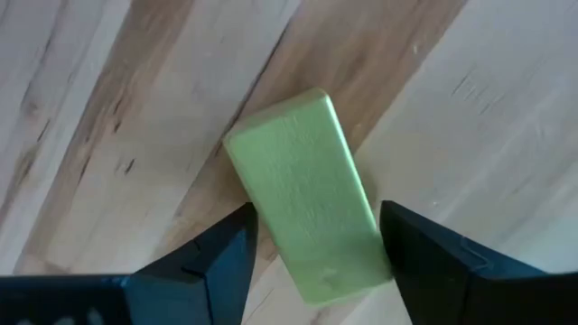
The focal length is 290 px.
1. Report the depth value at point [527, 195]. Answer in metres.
The depth is 0.117 m.
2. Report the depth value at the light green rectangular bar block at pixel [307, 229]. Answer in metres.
The depth is 0.090 m.
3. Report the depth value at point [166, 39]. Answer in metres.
The depth is 0.096 m.
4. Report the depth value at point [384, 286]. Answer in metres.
The depth is 0.129 m.
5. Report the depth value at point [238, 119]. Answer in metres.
The depth is 0.104 m.
